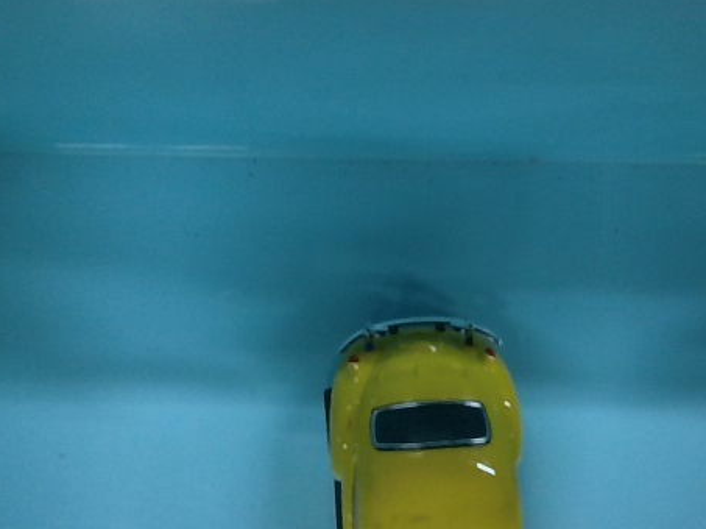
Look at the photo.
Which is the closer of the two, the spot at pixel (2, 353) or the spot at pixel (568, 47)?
The spot at pixel (568, 47).
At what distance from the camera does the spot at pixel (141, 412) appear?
7.5 inches.
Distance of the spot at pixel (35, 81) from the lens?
6.1 inches.
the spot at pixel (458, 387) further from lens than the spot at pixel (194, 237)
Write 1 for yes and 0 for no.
0
